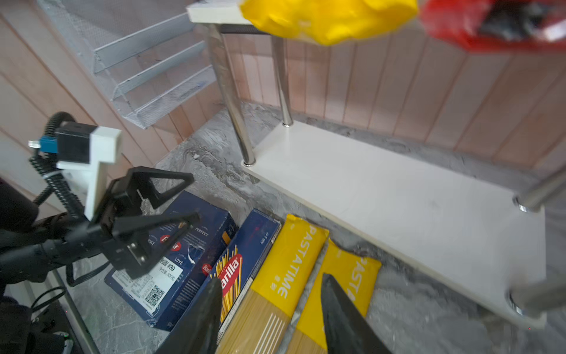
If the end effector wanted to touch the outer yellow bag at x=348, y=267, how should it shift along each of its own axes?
Right: 136 millimeters, then down: 191 millimeters, then forward: 165 millimeters.
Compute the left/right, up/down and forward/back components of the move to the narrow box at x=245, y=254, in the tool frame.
Left: 39 millimeters, then down: 194 millimeters, then forward: 196 millimeters.
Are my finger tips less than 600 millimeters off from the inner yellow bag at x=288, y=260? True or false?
True.
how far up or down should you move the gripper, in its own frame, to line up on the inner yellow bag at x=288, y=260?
Down: 198 millimeters.
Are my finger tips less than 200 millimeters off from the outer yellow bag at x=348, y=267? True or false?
False.
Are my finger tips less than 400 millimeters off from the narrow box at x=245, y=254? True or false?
True.
